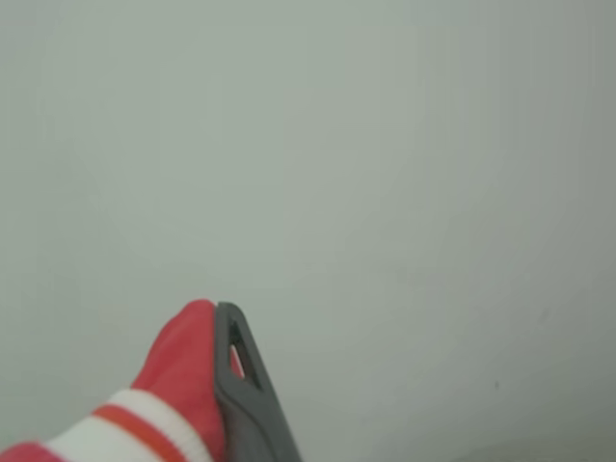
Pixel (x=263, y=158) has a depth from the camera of 60.7 centimetres.
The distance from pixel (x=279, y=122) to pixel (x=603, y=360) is 51.7 centimetres.
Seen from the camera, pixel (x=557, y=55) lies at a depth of 58.5 centimetres.
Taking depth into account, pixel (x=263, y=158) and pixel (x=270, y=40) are 13.5 centimetres apart.
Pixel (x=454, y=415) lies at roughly 67.6 centimetres from the camera.
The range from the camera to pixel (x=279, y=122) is 59.9 centimetres.
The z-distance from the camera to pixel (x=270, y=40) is 58.0 centimetres.
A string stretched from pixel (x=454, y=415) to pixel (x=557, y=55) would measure 46.1 centimetres.
